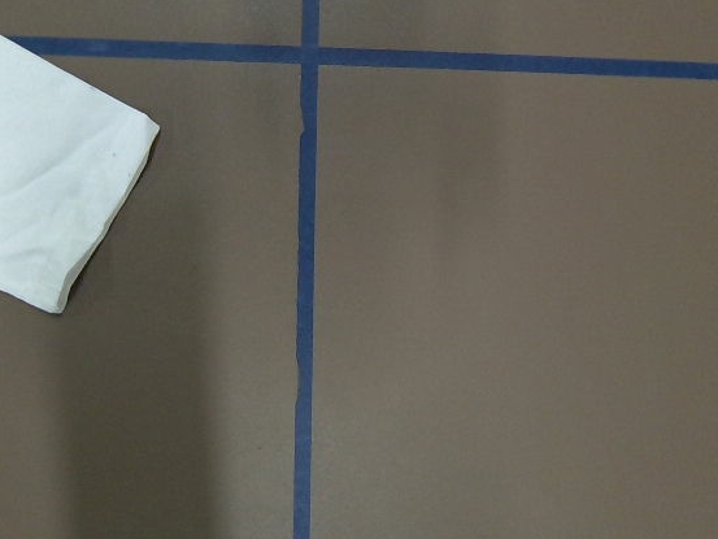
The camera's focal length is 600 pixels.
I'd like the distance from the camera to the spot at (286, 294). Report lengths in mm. About 356 mm
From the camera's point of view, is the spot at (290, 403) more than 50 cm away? Nope
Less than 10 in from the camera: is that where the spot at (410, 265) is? Nope
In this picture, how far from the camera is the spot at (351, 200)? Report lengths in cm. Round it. About 36 cm
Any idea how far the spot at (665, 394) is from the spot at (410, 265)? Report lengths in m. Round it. About 0.18 m
